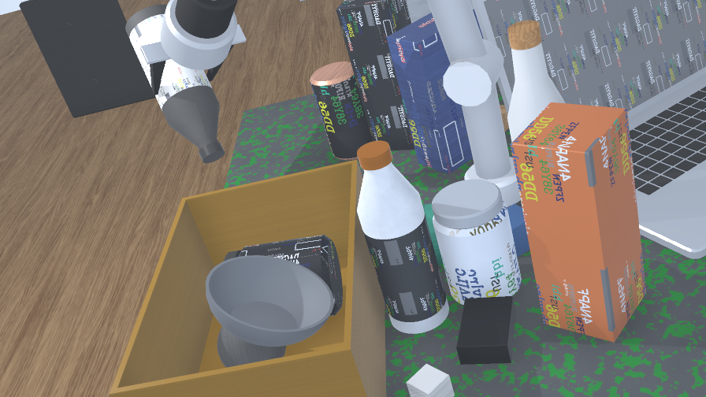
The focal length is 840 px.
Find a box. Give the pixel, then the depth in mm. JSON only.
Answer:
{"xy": [377, 65], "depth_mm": 1080}

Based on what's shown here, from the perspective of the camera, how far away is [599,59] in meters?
0.999

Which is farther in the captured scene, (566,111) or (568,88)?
(568,88)

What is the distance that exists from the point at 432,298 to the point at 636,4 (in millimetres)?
471

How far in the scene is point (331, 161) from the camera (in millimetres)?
1168

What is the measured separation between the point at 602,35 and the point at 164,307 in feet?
1.950

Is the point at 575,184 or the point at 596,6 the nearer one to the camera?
the point at 575,184

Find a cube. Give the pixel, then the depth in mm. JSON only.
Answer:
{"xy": [430, 384], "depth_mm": 719}

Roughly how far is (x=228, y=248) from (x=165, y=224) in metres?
1.581

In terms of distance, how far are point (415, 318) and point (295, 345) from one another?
0.422 feet

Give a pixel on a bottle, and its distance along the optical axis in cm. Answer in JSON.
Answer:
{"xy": [399, 243], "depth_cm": 76.4}

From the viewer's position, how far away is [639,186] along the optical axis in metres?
0.908

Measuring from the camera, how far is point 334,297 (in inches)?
32.91

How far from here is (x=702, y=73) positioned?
3.531 feet

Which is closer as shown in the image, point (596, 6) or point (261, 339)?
point (261, 339)

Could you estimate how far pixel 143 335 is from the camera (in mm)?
743

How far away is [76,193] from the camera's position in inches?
111.29

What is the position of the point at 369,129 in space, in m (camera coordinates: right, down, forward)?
(0.023, -0.094, 1.141)

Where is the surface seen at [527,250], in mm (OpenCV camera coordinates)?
(184, 55, 884)

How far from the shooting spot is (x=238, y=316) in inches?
30.94
